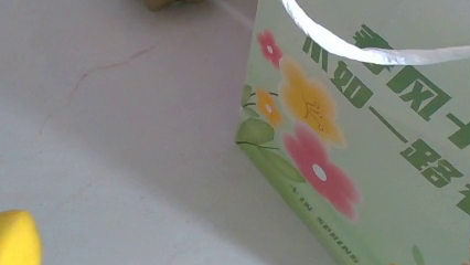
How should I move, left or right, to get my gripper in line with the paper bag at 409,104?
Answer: Right
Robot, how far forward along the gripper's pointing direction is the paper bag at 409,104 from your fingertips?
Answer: 7.6 centimeters
